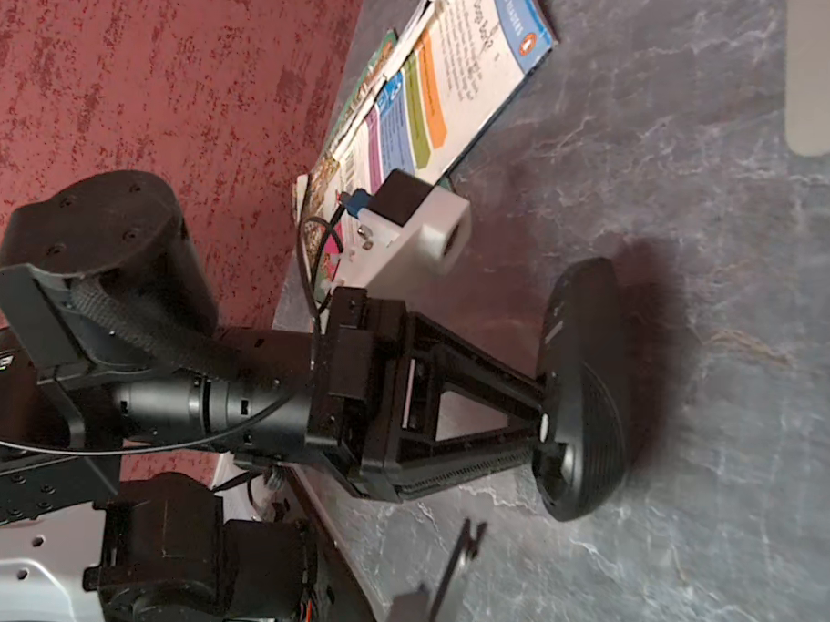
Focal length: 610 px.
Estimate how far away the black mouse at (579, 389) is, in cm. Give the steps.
Real size ≈ 3.2 cm
Edge pixels: (543, 387), (632, 392)
Size in the image = √((632 - 543)² + (392 - 387)²) = 89 px
Depth = focal length · real size / size in the image = 610 · 3.2 / 89 = 21.9 cm
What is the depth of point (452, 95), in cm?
40.2
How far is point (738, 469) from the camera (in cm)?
20.7
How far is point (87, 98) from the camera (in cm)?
60.2
